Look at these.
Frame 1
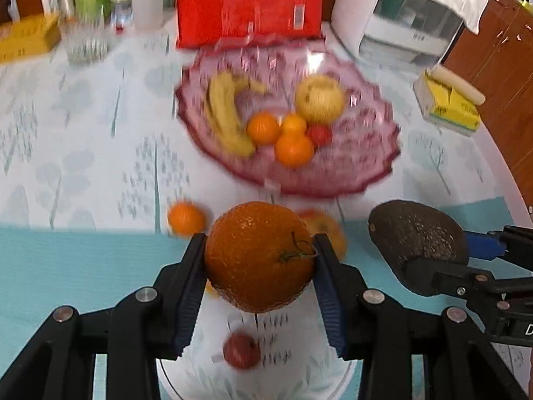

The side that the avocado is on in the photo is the right.
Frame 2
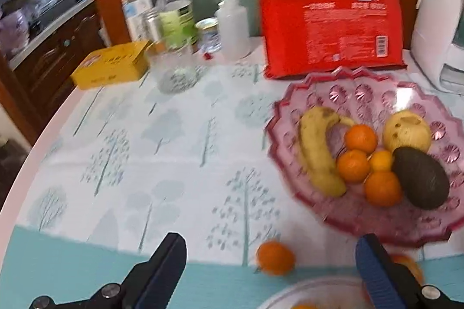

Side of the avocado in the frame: right.
